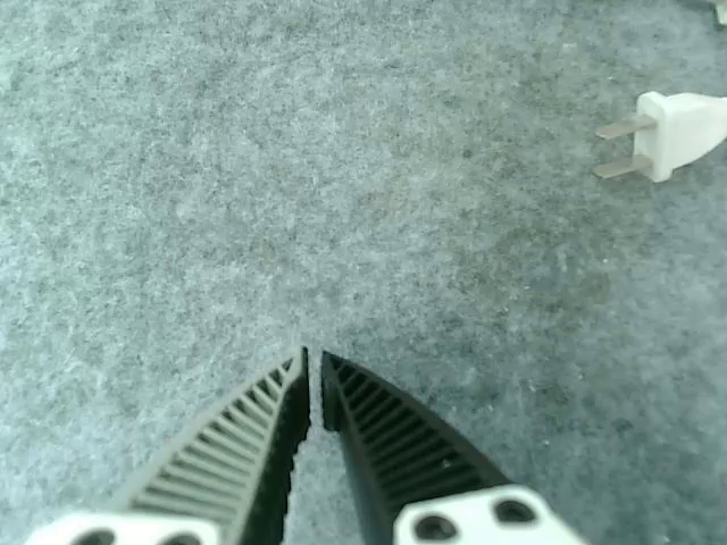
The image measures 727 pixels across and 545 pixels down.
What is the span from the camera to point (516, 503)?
0.232ft

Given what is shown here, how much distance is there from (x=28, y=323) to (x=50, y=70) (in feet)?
0.256

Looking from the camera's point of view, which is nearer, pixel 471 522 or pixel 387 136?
pixel 471 522

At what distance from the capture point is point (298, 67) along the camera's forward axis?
0.155 meters

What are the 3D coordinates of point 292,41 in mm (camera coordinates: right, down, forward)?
(-18, -68, 156)

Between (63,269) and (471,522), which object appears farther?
(63,269)

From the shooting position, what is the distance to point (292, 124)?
0.499ft

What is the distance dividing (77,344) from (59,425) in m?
0.023

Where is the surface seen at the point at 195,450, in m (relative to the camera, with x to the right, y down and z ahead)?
(-0.026, 0.030, 0.086)

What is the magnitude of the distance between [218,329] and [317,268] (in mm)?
33

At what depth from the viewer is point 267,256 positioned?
0.147 metres

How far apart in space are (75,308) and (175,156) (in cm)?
5.3

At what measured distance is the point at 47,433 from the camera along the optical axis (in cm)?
14.5

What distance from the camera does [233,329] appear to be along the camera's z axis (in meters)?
0.145

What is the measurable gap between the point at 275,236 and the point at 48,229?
68 mm

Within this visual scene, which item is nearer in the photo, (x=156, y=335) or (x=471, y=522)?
(x=471, y=522)

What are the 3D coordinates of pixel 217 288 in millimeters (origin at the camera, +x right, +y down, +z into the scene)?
(-39, 6, 147)

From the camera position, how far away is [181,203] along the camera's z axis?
0.151 metres

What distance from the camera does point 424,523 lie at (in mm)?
70

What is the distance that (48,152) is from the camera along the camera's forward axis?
0.518 feet
